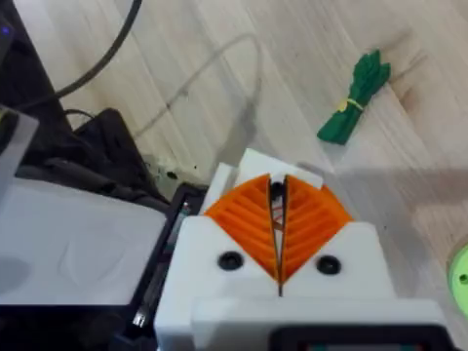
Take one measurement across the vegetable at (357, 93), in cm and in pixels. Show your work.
Real span: about 9.6 cm
Endpoints: (325, 142), (381, 58)
Span in pixels = sqrt((381 - 325)^2 + (142 - 58)^2) = 101 px
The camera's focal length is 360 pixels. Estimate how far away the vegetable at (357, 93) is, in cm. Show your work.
Distance from the camera = focal length * real span / span in pixels = 360 * 9.6 / 101 = 34.2 cm
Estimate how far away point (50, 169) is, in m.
0.220
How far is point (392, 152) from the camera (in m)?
0.366
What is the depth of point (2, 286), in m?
0.155
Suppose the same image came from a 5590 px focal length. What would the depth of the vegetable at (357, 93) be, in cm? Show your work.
Distance from the camera = focal length * real span / span in pixels = 5590 * 9.6 / 101 = 531.3 cm
